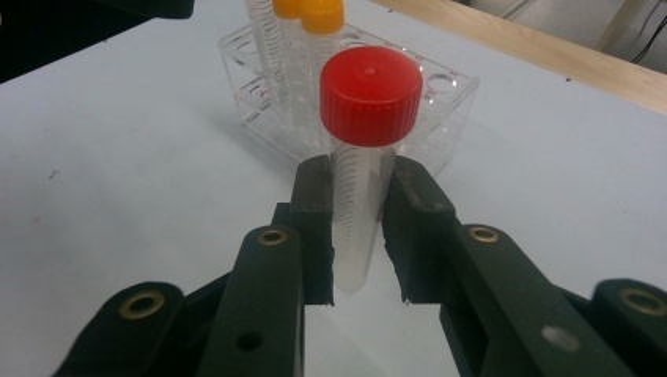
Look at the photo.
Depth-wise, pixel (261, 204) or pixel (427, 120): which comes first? Pixel (427, 120) is closest.
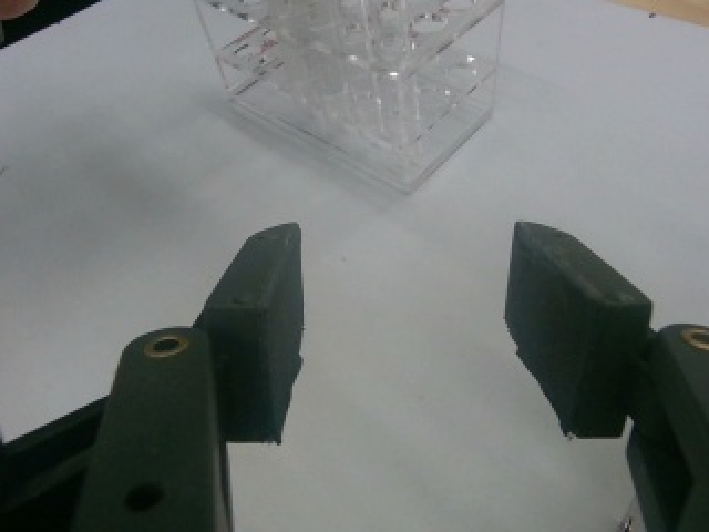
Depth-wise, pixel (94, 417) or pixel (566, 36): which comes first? Pixel (94, 417) is closest.
